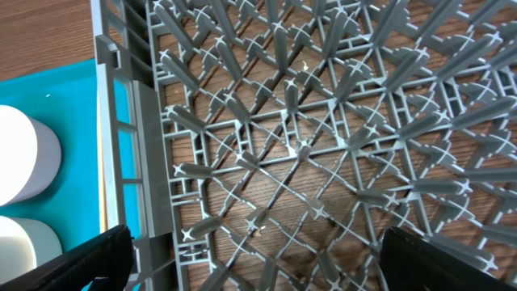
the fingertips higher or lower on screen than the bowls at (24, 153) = lower
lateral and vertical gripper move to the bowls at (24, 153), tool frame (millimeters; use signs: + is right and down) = (-260, 59)
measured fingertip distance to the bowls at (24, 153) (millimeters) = 324
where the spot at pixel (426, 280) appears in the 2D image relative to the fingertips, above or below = below
